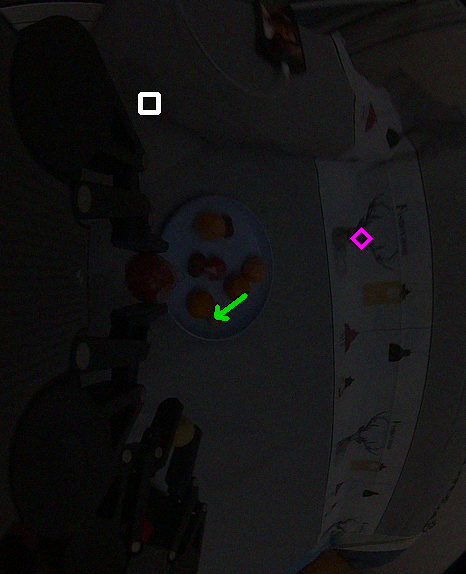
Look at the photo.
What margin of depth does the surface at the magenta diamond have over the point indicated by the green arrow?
23.2 cm
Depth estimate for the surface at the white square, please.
21.5 cm
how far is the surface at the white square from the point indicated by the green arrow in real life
27.2 cm
